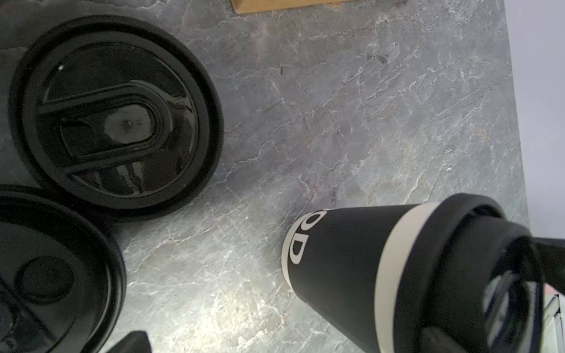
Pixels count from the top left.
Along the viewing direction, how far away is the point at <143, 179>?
roughly 0.126 metres
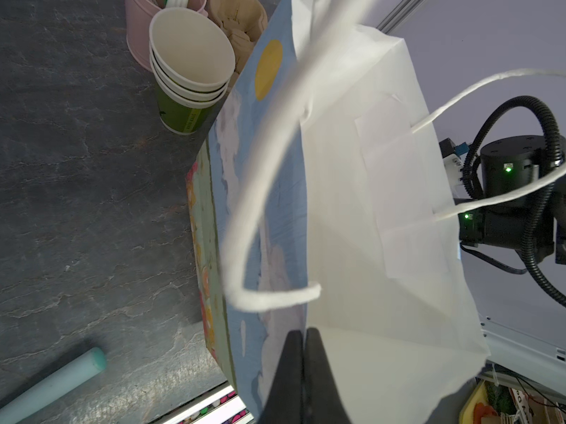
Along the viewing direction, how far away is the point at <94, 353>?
roughly 0.277 metres
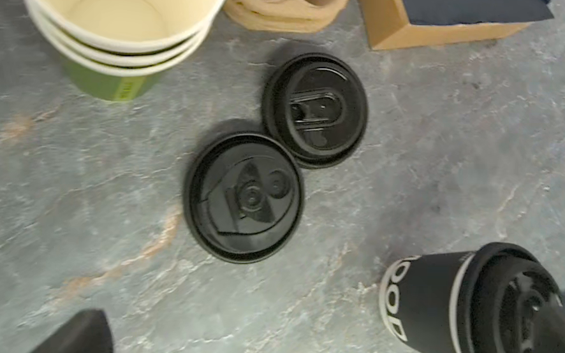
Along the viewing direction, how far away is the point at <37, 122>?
roughly 0.291 metres
